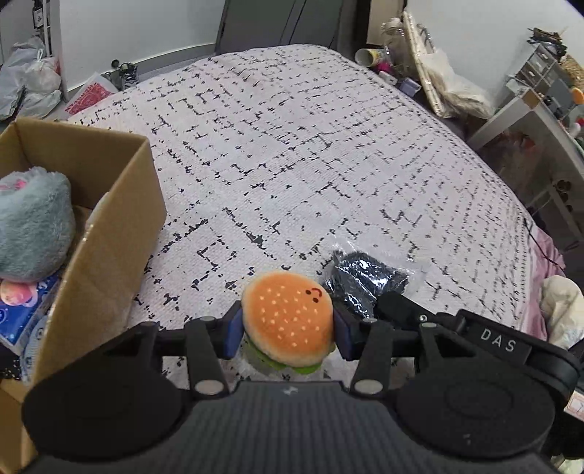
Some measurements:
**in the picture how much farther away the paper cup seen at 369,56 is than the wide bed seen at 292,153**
33.9cm

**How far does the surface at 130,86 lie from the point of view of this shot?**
84.1cm

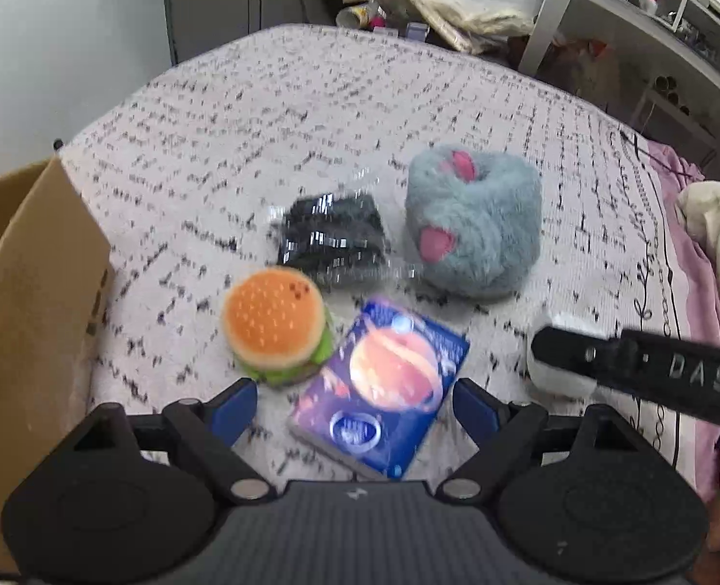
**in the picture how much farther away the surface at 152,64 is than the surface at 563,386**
96.9cm

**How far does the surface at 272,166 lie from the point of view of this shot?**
25.8cm

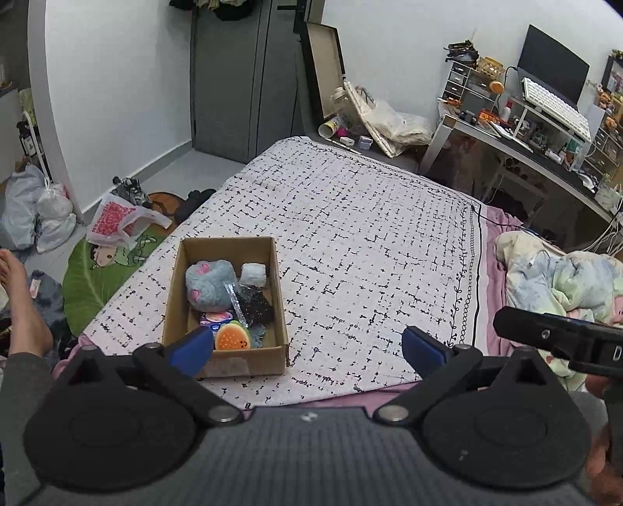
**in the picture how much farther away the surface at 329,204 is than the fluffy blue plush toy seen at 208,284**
28.8cm

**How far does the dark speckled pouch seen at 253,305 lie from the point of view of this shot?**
41.7cm

